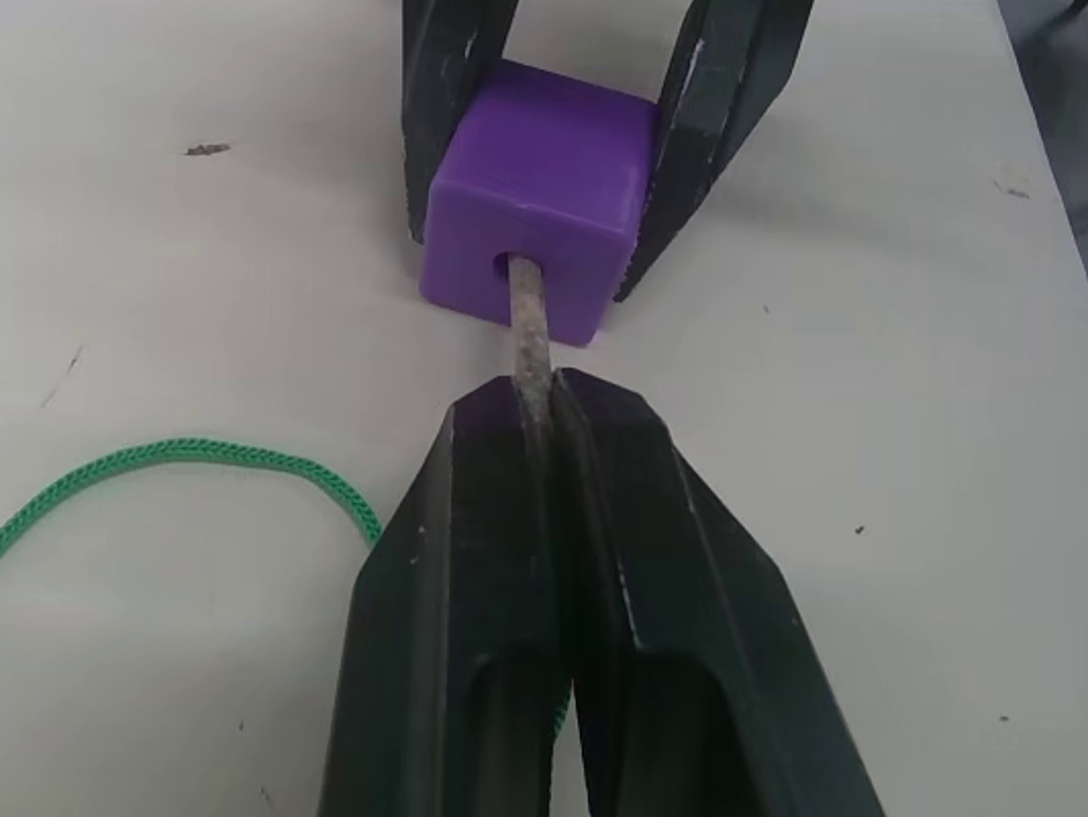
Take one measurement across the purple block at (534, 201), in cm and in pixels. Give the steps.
Actual size ~ 3.2 cm
Endpoints: (437, 173), (639, 231)
Size in pixels = sqrt((639 - 437)**2 + (231 - 173)**2) = 210 px
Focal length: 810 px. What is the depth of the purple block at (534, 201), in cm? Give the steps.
Depth = focal length * actual size / size in pixels = 810 * 3.2 / 210 = 12.3 cm
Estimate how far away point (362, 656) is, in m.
0.062
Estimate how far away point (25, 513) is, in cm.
11.2
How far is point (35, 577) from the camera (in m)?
0.109
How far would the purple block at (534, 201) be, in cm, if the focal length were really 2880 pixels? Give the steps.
Depth = focal length * actual size / size in pixels = 2880 * 3.2 / 210 = 43.9 cm
